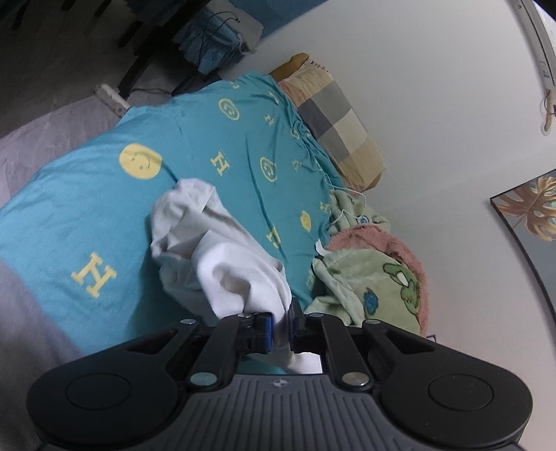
Operator: Point to a checked pillow.
Robot: (x=337, y=115)
Operator: So how far away from us is the spot at (x=396, y=338) in this picture, in inches?
Robot: 3.3in
Operator: Which object has the greater depth, the spot at (x=127, y=64) or the spot at (x=236, y=70)?
Robot: The spot at (x=236, y=70)
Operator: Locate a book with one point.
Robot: No book in view
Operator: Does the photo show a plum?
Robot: No
Operator: Where in the image can you see the teal sheet?
Robot: (x=87, y=208)
